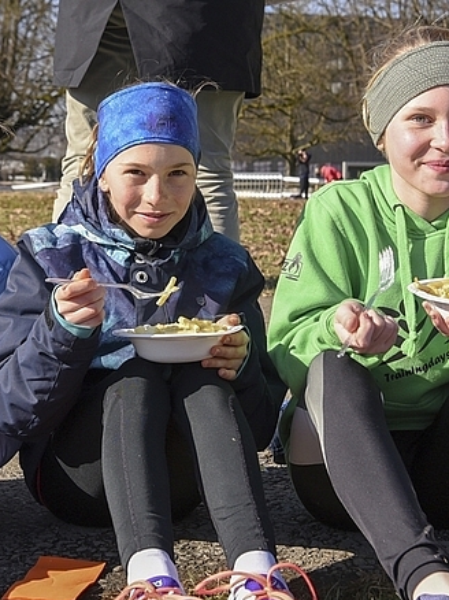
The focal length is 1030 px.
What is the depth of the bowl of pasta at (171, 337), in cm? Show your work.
Edge pixels: (114, 330), (244, 330)
Actual span ≈ 27.0 cm
Span in pixels = 244 - 114 = 130 px
Depth = focal length × actual span / span in pixels = 1030 × 27.0 / 130 = 213.9 cm
